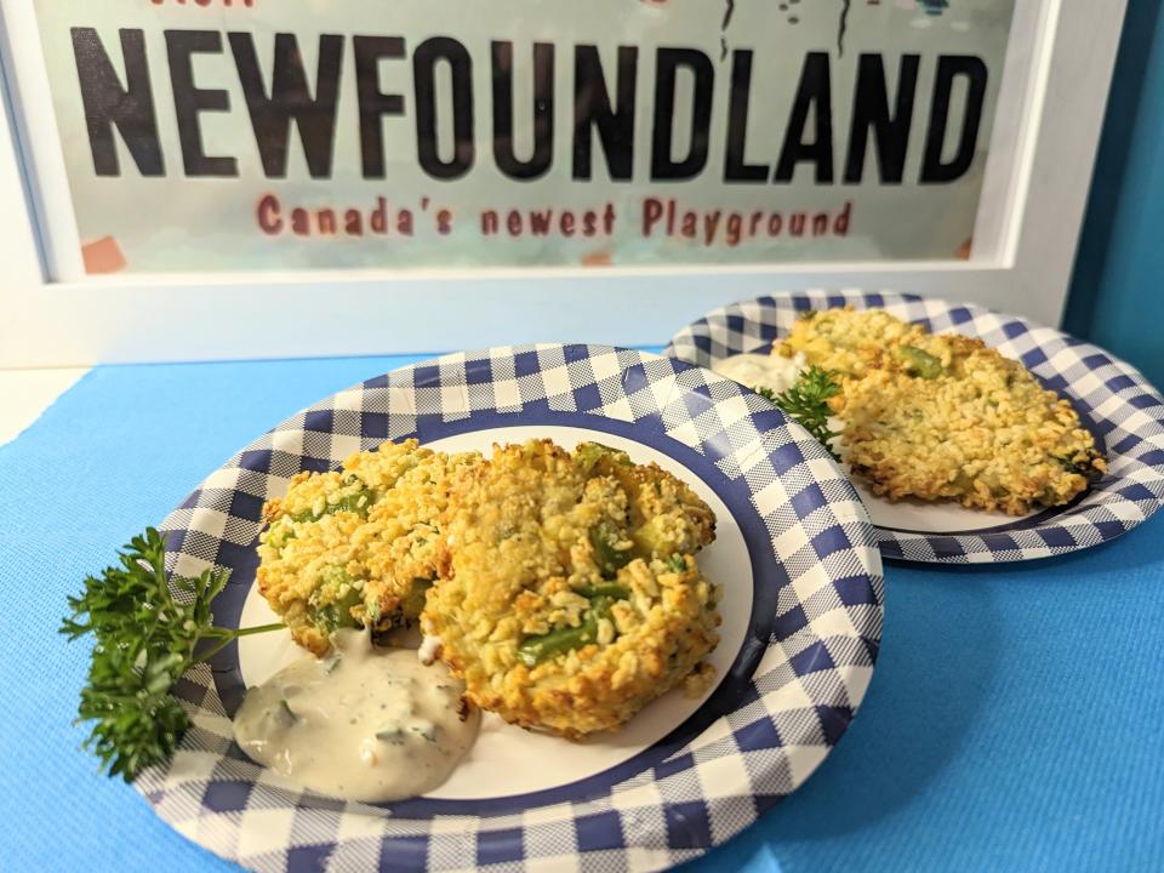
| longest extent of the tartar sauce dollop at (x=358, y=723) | 5.8 centimeters |
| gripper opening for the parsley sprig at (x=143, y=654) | 5.1 centimeters |
